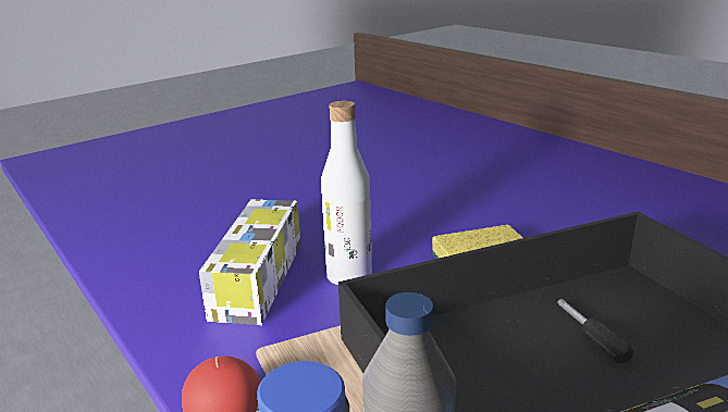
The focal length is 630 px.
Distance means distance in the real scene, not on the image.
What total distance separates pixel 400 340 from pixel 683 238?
485 millimetres

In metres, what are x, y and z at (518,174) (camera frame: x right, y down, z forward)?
(0.271, -0.055, 1.137)

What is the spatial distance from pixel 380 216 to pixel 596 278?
0.333m

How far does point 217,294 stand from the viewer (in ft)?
2.388

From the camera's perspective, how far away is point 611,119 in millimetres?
1212

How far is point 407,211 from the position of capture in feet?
3.319

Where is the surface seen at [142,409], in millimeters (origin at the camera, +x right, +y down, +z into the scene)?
(-555, 509, 1552)

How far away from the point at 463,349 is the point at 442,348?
0.022m

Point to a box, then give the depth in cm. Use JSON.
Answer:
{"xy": [250, 262], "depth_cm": 73.3}

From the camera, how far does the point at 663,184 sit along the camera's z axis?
1.080 meters

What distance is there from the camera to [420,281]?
2.337ft

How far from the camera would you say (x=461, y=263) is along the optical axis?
0.726 metres

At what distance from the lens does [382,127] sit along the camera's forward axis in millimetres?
1405

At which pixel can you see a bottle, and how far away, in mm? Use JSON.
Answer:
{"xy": [408, 396], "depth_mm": 405}

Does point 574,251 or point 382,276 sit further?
point 574,251

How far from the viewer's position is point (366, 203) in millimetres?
779

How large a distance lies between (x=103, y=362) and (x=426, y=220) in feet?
3.864
